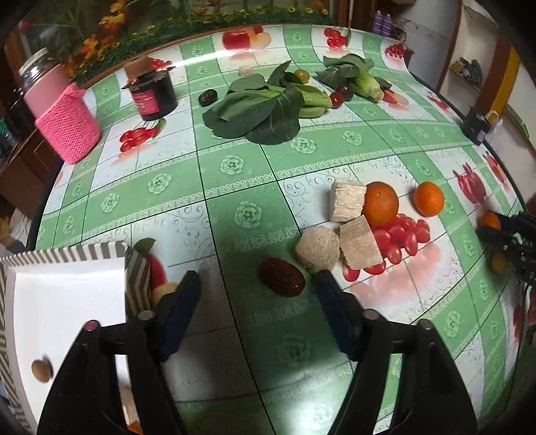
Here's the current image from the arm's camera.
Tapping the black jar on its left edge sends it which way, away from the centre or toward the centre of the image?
Toward the centre.

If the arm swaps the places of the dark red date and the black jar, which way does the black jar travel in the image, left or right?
Right.

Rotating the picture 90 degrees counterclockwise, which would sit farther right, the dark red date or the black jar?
The dark red date.

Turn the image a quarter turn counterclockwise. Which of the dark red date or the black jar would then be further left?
The black jar.

